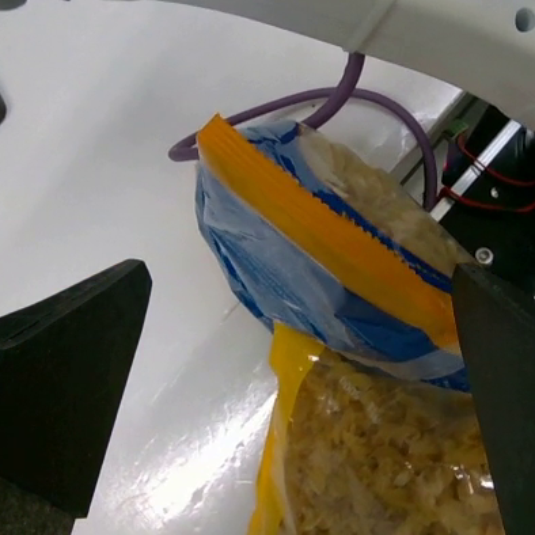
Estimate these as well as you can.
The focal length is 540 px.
Question: Suppose the lens faces north horizontally: is the yellow windowed bag near (395, 460) more to the east or west of the image centre?
A. east B. west
Answer: A

Question: Viewed in portrait after an anticlockwise quarter-turn, does the yellow windowed bag near (395, 460) lie toward the top or bottom?
A. bottom B. top
Answer: B

